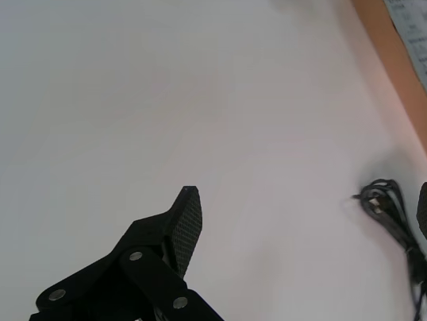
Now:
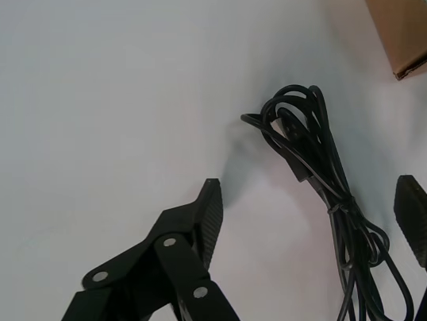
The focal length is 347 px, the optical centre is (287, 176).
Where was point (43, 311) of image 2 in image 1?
[256, 293]
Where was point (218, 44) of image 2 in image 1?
[338, 152]
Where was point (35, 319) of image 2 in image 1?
[252, 297]
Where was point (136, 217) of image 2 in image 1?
[300, 244]
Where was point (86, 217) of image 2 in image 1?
[275, 243]
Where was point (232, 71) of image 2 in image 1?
[346, 166]
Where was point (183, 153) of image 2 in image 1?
[323, 210]
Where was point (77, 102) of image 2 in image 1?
[270, 183]
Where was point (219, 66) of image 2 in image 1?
[339, 163]
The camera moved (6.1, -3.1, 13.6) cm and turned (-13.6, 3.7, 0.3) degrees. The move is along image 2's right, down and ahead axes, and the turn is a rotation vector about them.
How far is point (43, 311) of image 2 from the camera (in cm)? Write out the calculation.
Match in image 1: (256, 293)
Lens distortion: small
Without the rotation = (256, 293) rotated by (13.6, -3.7, -0.3) degrees = (236, 207)
Shift in x = 236 − 43 = 193 px
Pixels from centre = 236 − 287 = -51 px
Depth = (focal length × move right − pixels from centre × move ahead) ÷ shift = (347 × 6.1 − (-51) × 13.6) ÷ 193 = (2116.7 − (-693.6)) ÷ 193 = 2810.3 ÷ 193 = 14.6 cm
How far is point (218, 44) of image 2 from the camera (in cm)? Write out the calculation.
Match in image 1: (338, 152)
Lens distortion: small
Without the rotation = (338, 152) rotated by (13.6, -3.7, -0.3) degrees = (317, 66)
Shift in x = 317 − 218 = 99 px
Pixels from centre = 317 − 287 = 30 px
Depth = (focal length × move right − pixels from centre × move ahead) ÷ shift = (347 × 6.1 − 30 × 13.6) ÷ 99 = (2116.7 − 408) ÷ 99 = 1708.7 ÷ 99 = 17.3 cm
